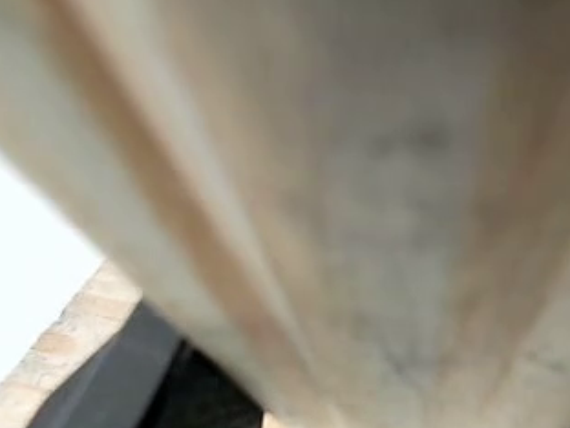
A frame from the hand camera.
How far back from the lens is the spot at (538,311), in m? Format: JSON
Answer:
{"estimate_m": 0.054}
camera to the spot at (95,372) distance pls
(in m) Format: JSON
Answer:
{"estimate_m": 0.068}
i need the depth for the spot at (331,231)
(in m) Format: JSON
Answer:
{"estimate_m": 0.053}
What's the camera depth reading for the spot at (72,167), in m? Format: JSON
Answer:
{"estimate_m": 0.053}
camera to the spot at (189,172) distance pls
(in m) Format: JSON
Answer:
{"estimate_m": 0.055}
Depth reading at the spot at (156,377), in m? Format: JSON
Answer:
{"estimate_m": 0.065}
I'd like the distance from the camera to the spot at (147,92). (in m) Format: JSON
Answer:
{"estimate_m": 0.050}
